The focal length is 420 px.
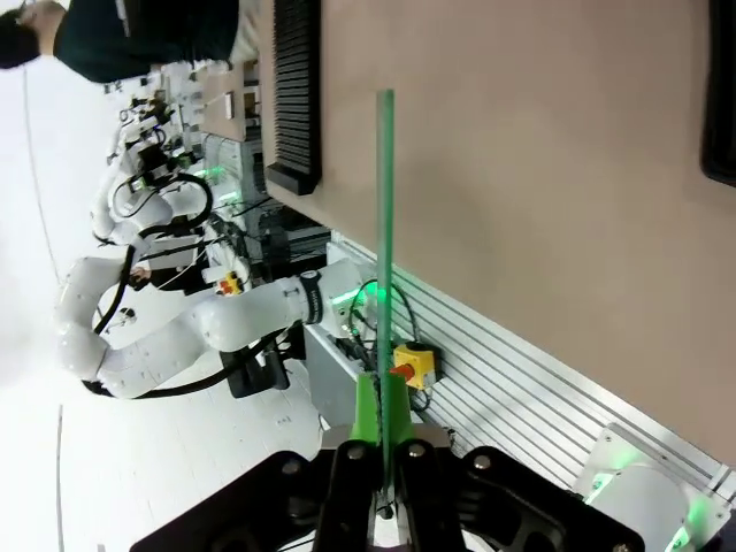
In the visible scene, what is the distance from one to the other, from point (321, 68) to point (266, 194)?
4.455ft

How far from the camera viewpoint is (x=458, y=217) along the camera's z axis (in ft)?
1.510

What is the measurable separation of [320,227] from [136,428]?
2400mm

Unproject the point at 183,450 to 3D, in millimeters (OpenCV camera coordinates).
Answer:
(-1471, 1295, 2860)

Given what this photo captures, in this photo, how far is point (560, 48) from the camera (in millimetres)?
286

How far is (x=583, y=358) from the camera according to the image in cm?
35.1

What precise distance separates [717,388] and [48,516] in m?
3.597

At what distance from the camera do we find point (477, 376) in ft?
2.366

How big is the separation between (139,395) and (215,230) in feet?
5.830

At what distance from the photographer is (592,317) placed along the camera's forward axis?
33.5 centimetres

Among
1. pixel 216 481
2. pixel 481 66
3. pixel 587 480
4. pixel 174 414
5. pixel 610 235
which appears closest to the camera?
pixel 610 235

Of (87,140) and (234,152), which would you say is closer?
(234,152)

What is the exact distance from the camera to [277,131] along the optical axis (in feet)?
2.658

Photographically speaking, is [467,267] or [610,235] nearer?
[610,235]

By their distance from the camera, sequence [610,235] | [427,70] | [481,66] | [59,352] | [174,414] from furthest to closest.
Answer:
[174,414]
[59,352]
[427,70]
[481,66]
[610,235]

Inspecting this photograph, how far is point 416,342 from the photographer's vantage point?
0.849m

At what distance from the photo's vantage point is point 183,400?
11.028 ft

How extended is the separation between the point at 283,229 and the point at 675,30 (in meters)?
2.109

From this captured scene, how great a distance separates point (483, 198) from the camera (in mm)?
419

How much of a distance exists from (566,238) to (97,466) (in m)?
3.564

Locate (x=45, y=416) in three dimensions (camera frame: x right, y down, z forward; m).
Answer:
(-3.048, 1.228, 2.881)

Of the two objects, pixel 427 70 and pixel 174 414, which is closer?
pixel 427 70

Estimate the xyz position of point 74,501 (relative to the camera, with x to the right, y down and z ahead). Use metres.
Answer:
(-2.223, 1.623, 2.220)
